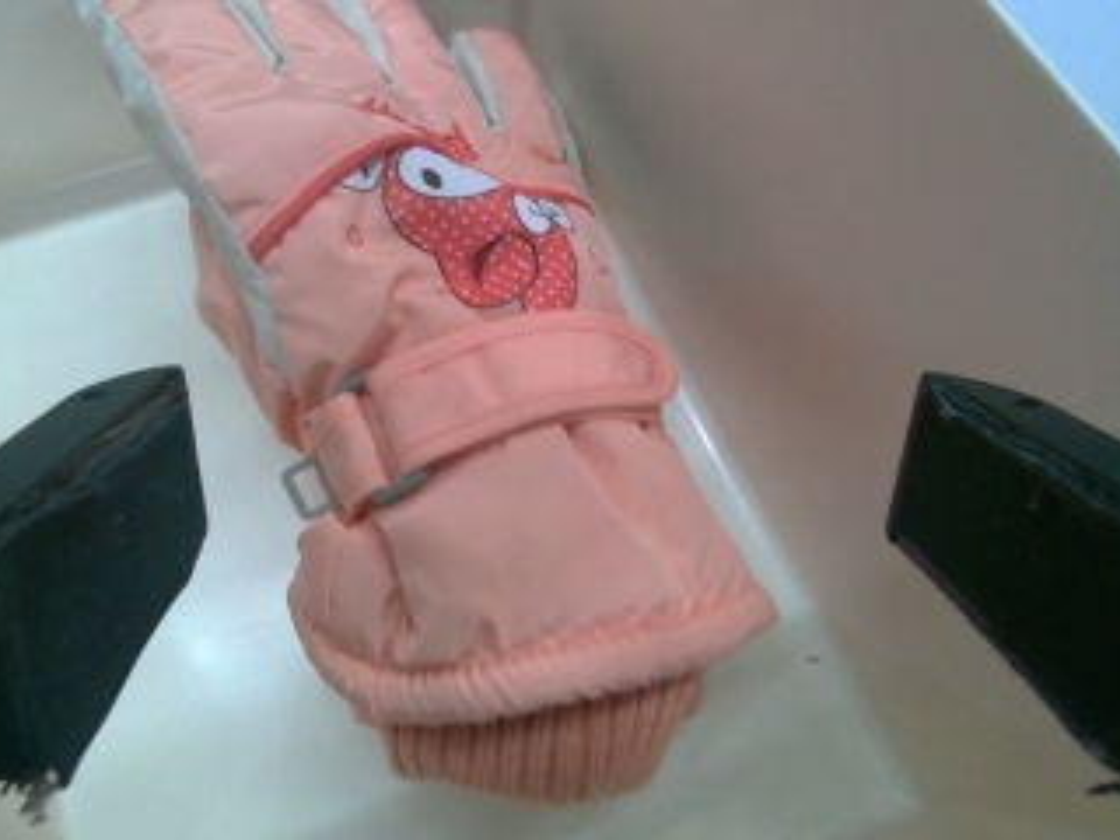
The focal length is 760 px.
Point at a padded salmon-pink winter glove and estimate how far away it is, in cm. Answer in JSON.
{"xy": [526, 589], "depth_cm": 13.1}
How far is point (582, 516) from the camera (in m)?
0.136
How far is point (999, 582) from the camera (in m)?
0.077
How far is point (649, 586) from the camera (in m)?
0.135
